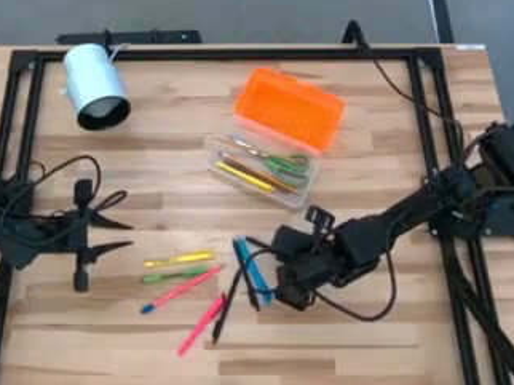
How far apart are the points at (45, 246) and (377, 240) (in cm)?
51.5
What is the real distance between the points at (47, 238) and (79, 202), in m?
0.08
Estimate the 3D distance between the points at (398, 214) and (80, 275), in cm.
50.0
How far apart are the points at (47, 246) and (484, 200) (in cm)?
65.1
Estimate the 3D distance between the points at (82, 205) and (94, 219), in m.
0.04
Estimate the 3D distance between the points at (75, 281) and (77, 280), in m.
0.004
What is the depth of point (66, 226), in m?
0.79
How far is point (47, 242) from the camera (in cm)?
81.5
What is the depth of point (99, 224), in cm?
85.5
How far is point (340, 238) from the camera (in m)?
0.78
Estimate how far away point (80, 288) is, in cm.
81.2
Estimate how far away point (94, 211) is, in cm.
85.5
